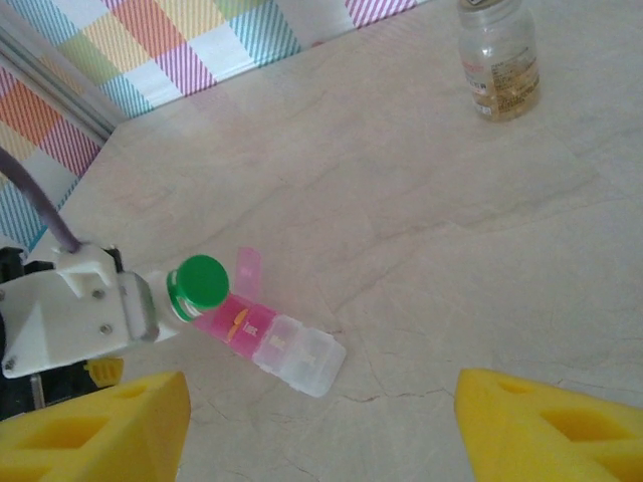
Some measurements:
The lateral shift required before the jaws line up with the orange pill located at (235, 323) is 6 centimeters left.
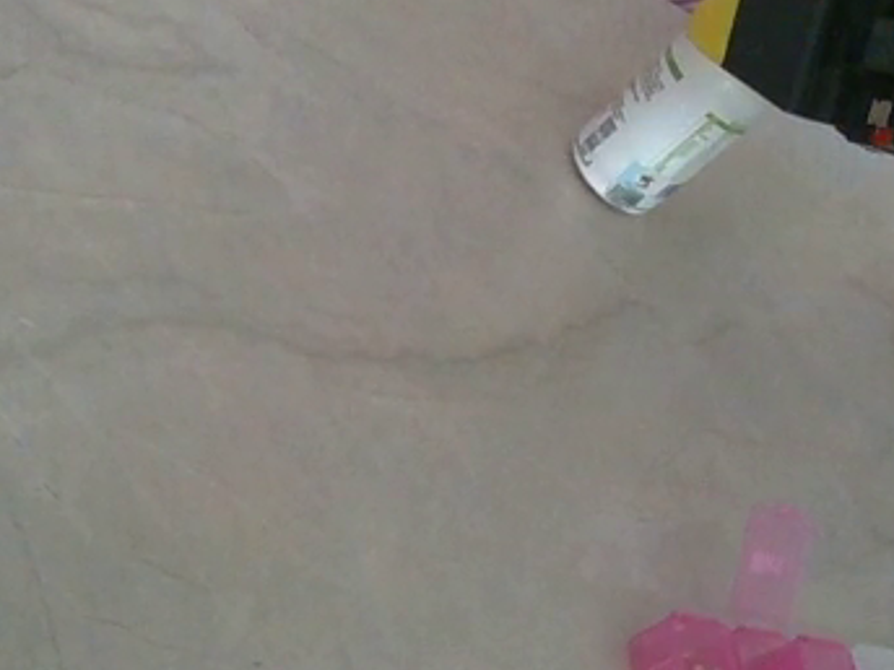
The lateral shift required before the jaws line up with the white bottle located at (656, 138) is 10 centimeters right.
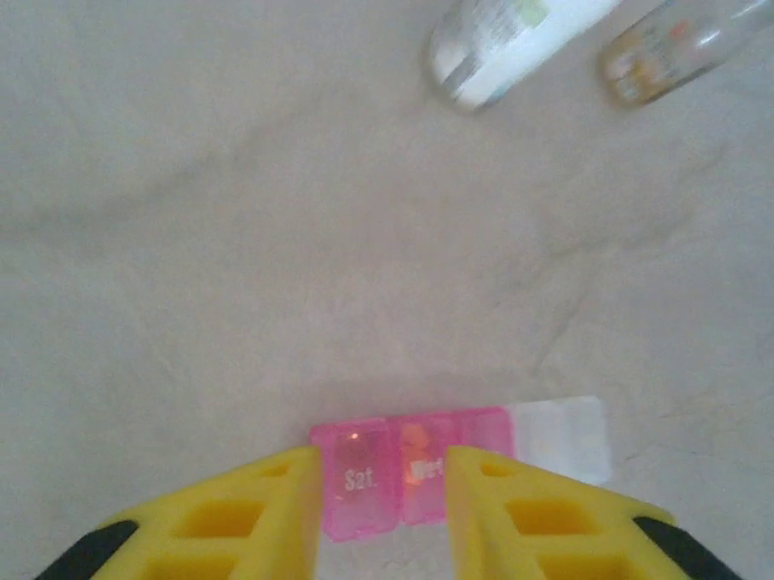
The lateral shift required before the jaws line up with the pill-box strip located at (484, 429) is 4 centimeters right.
